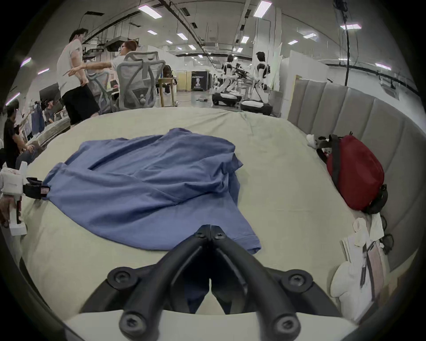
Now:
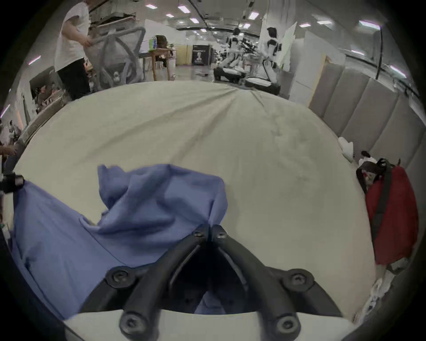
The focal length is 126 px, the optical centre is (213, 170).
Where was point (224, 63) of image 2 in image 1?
[221, 89]
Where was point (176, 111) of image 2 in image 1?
[191, 125]
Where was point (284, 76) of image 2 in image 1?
[276, 96]
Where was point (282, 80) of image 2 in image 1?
[274, 100]
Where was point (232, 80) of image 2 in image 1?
[229, 103]
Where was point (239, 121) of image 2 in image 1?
[228, 130]
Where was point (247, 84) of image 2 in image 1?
[242, 107]
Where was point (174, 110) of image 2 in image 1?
[190, 125]
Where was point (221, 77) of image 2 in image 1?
[219, 102]
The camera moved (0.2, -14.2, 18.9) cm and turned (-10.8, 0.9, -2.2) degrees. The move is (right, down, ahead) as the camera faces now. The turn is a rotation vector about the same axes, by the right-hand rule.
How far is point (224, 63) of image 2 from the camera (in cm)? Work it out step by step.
Same point in image 1: (221, 89)
Lens distortion: too large to triangulate
Estimated depth ≈ 244.0 cm
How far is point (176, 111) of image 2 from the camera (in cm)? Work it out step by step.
Same point in image 1: (191, 125)
Lens distortion: too large to triangulate
Estimated depth ≈ 28.6 cm
